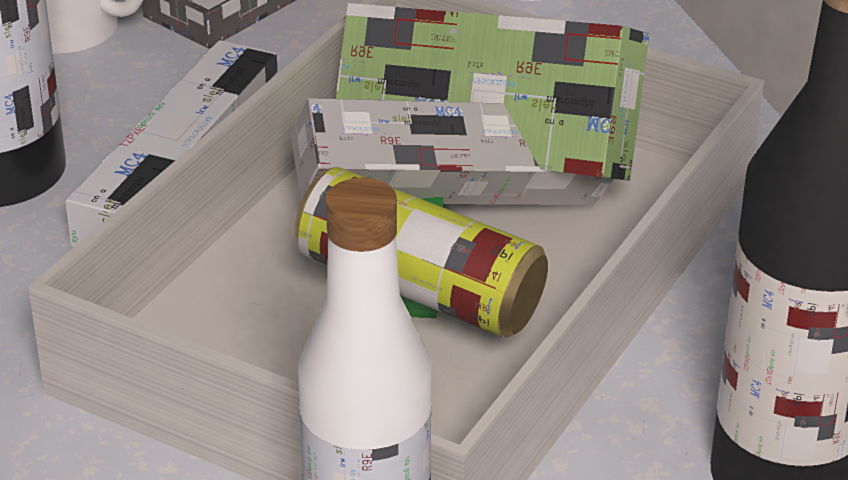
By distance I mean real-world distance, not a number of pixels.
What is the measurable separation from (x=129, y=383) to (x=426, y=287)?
165mm

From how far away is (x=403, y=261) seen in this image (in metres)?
1.056

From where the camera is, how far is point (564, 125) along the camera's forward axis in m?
1.148

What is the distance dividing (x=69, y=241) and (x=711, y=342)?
0.387m

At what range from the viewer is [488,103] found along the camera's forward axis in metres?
1.167

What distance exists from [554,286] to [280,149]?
0.649 feet

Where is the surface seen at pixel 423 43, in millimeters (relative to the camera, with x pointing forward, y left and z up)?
(1201, 0, 119)

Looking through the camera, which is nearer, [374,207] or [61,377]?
[374,207]

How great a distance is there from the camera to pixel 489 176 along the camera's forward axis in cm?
115.1

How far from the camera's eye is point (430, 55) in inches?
47.17

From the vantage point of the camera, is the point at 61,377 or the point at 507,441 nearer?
the point at 507,441

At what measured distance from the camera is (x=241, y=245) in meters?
1.183

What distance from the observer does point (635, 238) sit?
42.11 inches

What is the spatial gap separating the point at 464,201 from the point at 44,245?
25.4cm

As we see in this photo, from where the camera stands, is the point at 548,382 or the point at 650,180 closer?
the point at 548,382

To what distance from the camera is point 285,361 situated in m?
1.098

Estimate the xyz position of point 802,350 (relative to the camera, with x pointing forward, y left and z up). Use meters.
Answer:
(0.935, -0.179, -0.052)
